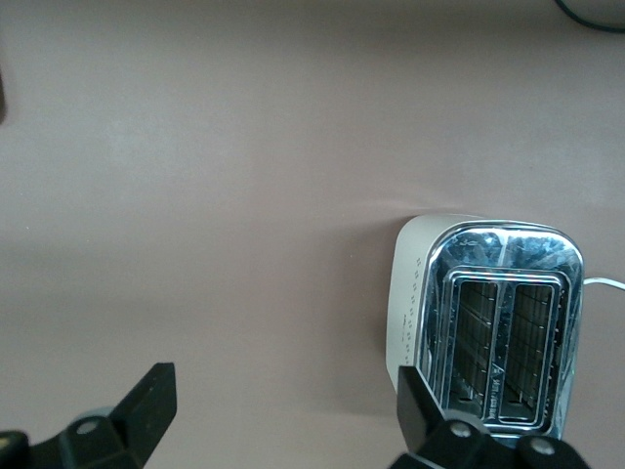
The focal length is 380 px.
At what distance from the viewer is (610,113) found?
1.660ft

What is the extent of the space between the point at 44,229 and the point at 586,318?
0.79 meters

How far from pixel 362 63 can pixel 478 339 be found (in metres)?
0.37

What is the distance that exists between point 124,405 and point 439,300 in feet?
0.97

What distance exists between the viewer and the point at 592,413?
55.0 centimetres

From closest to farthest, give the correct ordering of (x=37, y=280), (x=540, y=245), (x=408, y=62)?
1. (x=540, y=245)
2. (x=408, y=62)
3. (x=37, y=280)

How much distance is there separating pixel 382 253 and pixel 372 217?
0.05m

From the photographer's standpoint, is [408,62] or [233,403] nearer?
[408,62]

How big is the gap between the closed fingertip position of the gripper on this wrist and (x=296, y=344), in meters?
0.39

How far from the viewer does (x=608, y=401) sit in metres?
0.55

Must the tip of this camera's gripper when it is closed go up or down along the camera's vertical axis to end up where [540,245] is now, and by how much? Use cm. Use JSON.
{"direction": "up", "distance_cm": 5.1}

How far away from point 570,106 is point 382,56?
26.4cm

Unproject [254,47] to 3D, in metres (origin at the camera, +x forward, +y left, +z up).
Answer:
(0.506, 0.082, 0.254)

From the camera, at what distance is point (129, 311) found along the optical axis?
0.55 m

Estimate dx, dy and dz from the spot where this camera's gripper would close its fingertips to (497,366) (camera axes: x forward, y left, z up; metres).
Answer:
(0.199, -0.187, -0.067)

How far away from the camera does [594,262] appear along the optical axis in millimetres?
527

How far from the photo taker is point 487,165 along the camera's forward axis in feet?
1.69

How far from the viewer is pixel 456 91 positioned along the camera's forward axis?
0.51 metres

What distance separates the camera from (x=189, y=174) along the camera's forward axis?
1.721ft

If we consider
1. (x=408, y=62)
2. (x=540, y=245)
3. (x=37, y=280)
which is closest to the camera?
(x=540, y=245)

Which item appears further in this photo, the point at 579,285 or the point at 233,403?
the point at 233,403

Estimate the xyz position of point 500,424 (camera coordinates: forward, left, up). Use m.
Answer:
(0.367, -0.181, -0.185)

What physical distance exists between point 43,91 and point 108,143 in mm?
113

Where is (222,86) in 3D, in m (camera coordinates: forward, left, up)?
(0.512, 0.127, 0.203)

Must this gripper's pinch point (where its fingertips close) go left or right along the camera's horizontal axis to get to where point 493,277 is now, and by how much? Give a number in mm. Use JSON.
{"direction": "right", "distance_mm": 175}

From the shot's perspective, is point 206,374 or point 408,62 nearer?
point 408,62

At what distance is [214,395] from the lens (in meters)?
0.56
